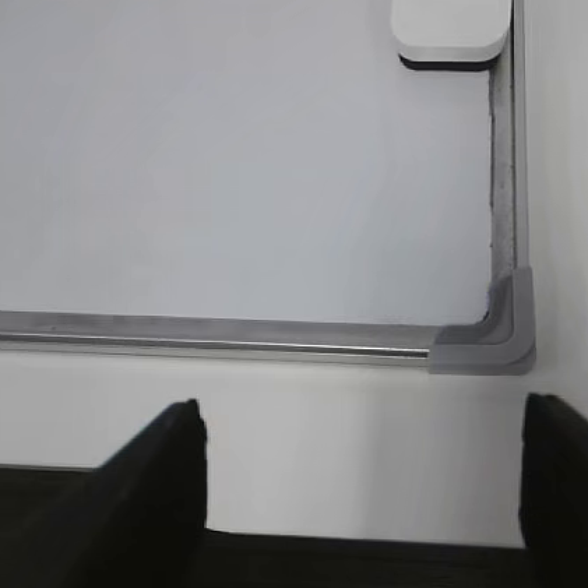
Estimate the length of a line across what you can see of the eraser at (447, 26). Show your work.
Physical size ≈ 6.0 cm
Edges: (391, 26), (509, 26)
Size in pixels = 509 - 391 = 118 px
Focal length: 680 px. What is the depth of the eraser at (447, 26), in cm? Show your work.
Depth = focal length × physical size / size in pixels = 680 × 6.0 / 118 = 34.6 cm
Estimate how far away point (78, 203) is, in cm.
35.6
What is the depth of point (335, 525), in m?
0.292
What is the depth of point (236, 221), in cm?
34.3
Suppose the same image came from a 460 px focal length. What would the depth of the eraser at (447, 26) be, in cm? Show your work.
Depth = focal length × physical size / size in pixels = 460 × 6.0 / 118 = 23.4 cm
